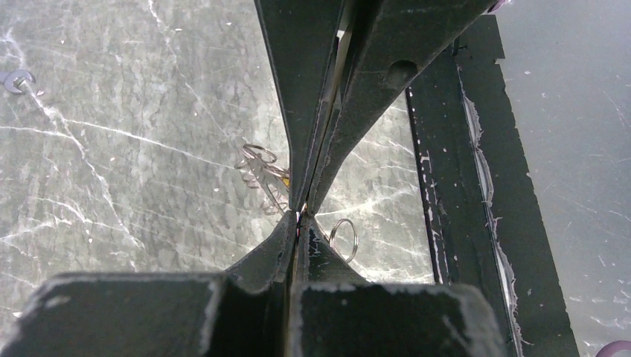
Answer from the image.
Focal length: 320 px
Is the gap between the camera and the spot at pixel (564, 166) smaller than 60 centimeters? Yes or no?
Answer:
yes
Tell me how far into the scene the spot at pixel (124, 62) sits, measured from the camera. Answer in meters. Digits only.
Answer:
0.407
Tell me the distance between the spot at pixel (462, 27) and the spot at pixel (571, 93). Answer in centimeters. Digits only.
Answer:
41.3
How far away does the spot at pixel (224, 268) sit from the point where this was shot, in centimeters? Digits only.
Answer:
33.3
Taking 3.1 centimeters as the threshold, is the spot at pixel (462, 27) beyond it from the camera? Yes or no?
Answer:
yes
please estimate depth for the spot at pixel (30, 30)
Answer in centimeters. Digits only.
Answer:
42.5
